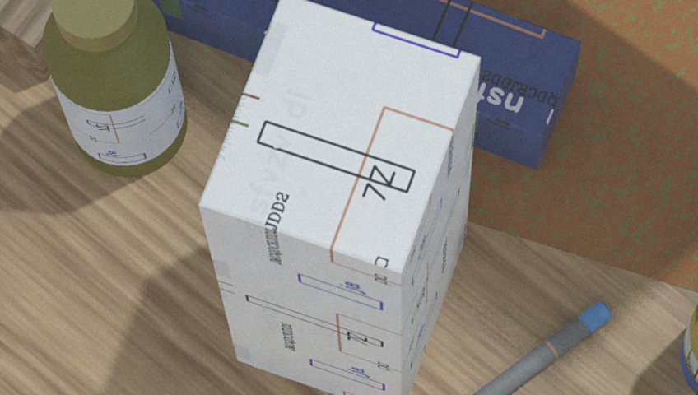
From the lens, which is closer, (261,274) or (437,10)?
(261,274)

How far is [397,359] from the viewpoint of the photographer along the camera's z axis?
884 millimetres

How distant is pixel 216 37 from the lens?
1005mm

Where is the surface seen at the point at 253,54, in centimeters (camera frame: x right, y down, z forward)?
(-3.9, -5.8, 100.7)

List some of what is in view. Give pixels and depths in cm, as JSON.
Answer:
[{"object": "bottle", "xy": [116, 82], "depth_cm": 91.1}]

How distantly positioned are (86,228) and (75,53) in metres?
0.115

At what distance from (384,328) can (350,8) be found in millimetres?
177

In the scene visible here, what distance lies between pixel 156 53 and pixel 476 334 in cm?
17.4

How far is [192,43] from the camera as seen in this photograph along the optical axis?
102.0 centimetres

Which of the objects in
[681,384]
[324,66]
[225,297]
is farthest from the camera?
[681,384]

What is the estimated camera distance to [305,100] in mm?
797

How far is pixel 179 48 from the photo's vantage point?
3.346ft

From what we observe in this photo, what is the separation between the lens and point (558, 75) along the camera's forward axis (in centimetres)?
96.9

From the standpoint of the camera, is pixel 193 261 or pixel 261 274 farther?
pixel 193 261

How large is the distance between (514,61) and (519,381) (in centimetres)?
12.6

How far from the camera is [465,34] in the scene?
97.5cm

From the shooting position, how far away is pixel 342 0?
3.217 feet

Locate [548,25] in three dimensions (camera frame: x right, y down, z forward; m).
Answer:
(0.082, -0.071, 1.019)
